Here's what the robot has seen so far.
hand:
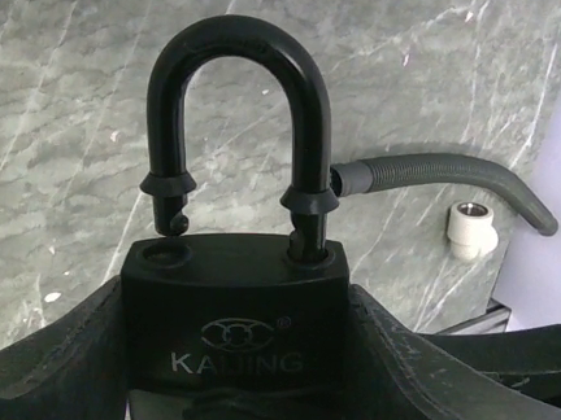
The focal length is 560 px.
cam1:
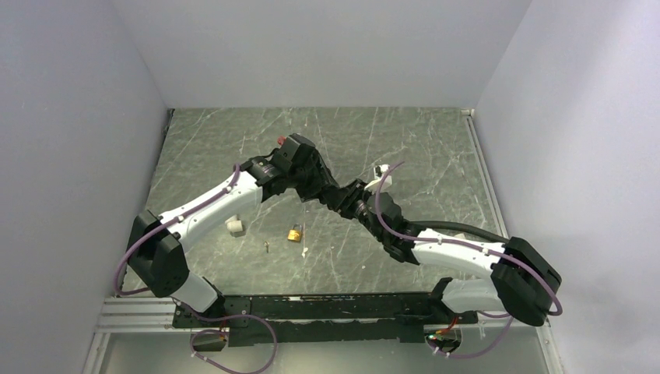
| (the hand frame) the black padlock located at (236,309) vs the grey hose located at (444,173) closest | the black padlock |
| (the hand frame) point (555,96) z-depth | 58.5 centimeters |
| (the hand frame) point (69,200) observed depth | 28.9 centimeters |
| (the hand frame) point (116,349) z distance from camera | 11.5 centimeters |
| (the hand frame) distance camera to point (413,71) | 42.7 centimeters |
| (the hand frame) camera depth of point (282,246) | 13.8 centimeters |
